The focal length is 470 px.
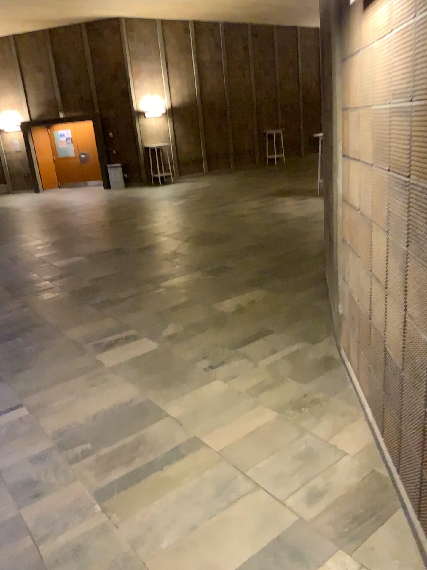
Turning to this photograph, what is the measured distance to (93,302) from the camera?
15.6 ft

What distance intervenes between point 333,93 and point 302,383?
1.90 m

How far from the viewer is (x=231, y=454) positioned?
237 cm

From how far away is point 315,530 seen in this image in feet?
6.19

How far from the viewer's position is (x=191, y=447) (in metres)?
2.45

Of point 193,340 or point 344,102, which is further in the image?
point 193,340

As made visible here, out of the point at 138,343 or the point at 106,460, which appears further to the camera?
the point at 138,343

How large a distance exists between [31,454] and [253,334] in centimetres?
183

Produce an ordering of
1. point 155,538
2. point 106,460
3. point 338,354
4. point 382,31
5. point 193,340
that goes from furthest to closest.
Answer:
point 193,340 → point 338,354 → point 106,460 → point 155,538 → point 382,31

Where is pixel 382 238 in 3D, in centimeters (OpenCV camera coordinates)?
(70, -17, 195)

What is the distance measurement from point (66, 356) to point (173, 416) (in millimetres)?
1271

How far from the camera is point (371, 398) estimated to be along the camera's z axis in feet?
7.09

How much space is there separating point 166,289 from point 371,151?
125 inches

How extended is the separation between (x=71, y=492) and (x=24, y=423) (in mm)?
754

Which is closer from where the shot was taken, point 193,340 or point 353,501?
point 353,501

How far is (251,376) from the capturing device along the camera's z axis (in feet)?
10.2

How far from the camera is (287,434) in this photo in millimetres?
2477

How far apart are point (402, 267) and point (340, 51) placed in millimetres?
1507

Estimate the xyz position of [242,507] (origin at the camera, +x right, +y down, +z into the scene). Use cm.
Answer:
(13, 98, 203)

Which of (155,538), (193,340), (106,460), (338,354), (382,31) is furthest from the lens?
(193,340)

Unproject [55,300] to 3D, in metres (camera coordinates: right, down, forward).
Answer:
(-1.63, 0.23, 4.91)

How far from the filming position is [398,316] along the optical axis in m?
1.85

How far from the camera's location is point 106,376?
3.27 metres
